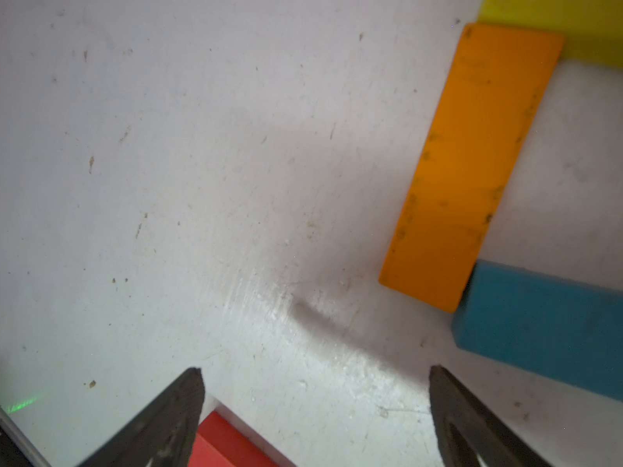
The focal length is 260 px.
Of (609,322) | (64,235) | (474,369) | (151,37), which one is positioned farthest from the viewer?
(64,235)

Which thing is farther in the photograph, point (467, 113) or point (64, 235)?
point (64, 235)

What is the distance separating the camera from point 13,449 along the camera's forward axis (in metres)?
0.24

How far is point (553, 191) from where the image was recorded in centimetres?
9.0

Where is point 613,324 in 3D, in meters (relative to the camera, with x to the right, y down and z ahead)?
(0.093, 0.026, 0.076)

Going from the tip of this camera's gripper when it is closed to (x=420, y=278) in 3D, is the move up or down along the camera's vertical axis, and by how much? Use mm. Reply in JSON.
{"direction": "up", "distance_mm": 35}

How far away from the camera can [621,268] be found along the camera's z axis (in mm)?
85

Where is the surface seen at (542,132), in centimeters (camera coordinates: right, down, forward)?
(8.4, -3.4, 9.1)

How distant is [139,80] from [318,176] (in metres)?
0.12

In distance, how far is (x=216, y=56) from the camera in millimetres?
135

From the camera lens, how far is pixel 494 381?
10.2 cm

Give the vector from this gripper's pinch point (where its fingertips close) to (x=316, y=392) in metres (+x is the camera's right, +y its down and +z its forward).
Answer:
(-0.002, 0.023, 0.035)

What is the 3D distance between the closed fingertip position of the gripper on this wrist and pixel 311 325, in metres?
0.03

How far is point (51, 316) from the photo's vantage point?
20.4cm

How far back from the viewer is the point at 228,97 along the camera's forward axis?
133 mm

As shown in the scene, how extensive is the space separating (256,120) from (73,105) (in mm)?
140

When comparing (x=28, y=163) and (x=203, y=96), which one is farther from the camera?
(x=28, y=163)

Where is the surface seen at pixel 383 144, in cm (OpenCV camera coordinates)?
(3.0, -3.5, 10.8)

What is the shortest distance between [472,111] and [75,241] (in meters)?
0.24

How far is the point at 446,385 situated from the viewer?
3.59 inches

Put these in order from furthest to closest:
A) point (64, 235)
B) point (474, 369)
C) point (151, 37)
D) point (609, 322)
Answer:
point (64, 235)
point (151, 37)
point (474, 369)
point (609, 322)

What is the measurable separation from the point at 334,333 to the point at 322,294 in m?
0.02

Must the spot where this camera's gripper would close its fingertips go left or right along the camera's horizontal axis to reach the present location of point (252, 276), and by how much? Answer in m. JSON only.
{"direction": "left", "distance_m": 0.035}

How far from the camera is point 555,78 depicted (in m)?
0.09

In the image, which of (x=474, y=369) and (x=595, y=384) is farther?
(x=474, y=369)

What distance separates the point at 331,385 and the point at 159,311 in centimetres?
11.0

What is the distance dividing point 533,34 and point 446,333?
3.99 inches
